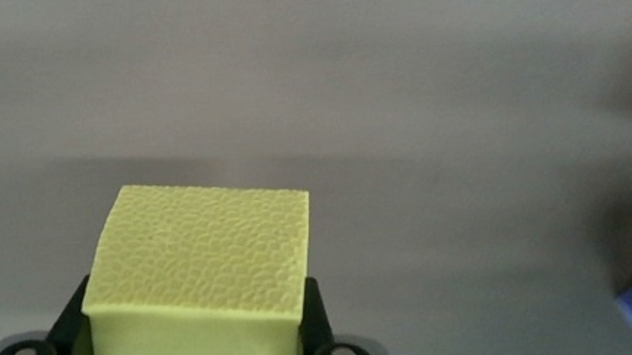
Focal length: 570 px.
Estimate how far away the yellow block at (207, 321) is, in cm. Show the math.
True size ≈ 5.1 cm
Edges: (88, 320), (300, 323)
Size in pixels = √((300 - 88)² + (323 - 320)²) = 212 px
Depth = focal length × true size / size in pixels = 570 × 5.1 / 212 = 13.7 cm
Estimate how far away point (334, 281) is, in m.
0.283
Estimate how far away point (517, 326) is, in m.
0.294
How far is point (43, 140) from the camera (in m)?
0.260
